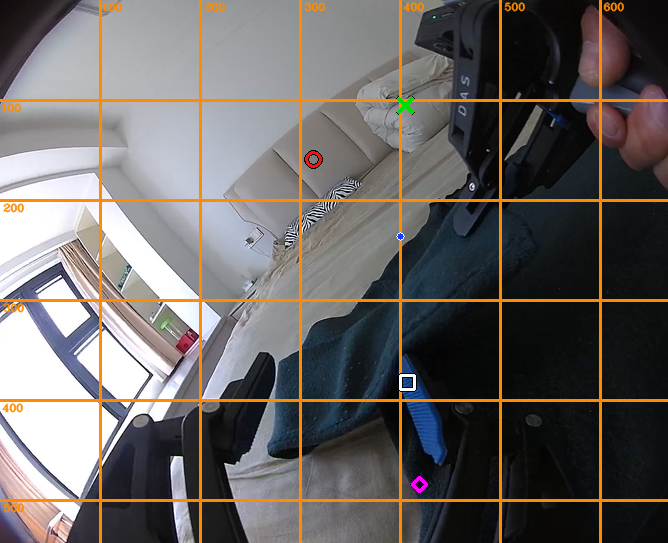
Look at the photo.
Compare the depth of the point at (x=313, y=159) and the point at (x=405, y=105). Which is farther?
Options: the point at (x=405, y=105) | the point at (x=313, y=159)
the point at (x=313, y=159)
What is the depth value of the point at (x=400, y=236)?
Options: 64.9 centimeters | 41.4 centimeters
41.4 centimeters
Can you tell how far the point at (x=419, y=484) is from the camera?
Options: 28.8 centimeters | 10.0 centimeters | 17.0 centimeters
10.0 centimeters
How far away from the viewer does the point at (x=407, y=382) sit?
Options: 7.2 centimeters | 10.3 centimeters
10.3 centimeters
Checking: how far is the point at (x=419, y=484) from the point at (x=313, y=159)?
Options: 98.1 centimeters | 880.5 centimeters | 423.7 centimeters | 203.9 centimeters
203.9 centimeters
